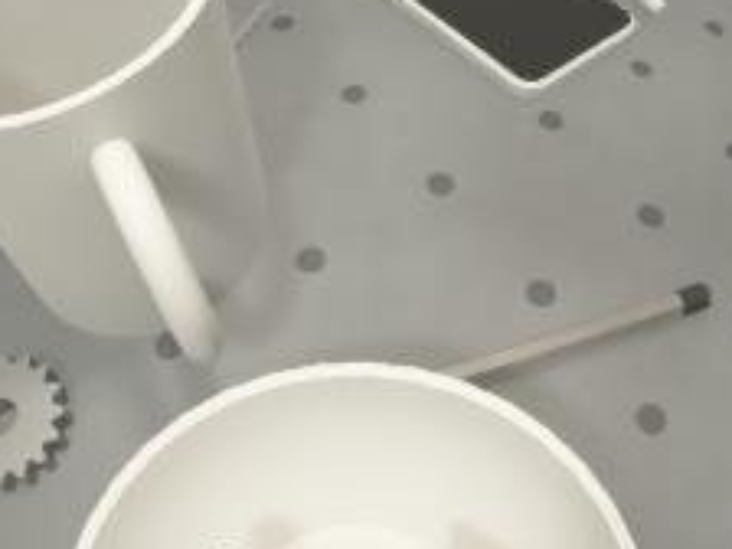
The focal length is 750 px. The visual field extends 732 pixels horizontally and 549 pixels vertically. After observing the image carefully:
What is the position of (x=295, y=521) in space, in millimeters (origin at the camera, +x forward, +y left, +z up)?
(181, 18, -62)

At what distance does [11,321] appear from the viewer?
22.0cm

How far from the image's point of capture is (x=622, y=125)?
0.833 ft

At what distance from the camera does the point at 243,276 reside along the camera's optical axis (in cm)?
22.6

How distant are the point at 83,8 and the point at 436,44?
132 mm

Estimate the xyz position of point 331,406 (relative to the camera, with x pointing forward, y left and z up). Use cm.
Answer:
(17.1, 0.8, -3.1)

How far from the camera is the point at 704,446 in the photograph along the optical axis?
19.4cm

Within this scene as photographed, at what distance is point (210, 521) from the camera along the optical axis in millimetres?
172

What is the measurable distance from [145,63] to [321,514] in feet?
0.378

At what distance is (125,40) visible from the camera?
219 mm

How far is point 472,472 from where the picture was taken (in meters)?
0.172

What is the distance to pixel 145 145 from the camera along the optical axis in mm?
156

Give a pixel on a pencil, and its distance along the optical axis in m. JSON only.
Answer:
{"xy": [580, 338], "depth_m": 0.204}

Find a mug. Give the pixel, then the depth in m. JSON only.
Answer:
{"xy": [168, 109], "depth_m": 0.155}
